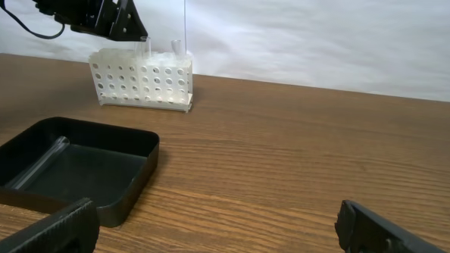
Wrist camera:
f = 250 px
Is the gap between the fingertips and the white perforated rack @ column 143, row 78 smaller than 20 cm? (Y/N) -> N
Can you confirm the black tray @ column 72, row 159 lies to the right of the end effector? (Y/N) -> N
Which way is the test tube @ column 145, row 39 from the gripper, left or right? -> Confirmed: left.
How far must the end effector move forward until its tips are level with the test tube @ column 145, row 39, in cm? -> Around 36.7 cm to go.
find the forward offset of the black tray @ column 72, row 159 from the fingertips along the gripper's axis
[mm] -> 194 mm forward.
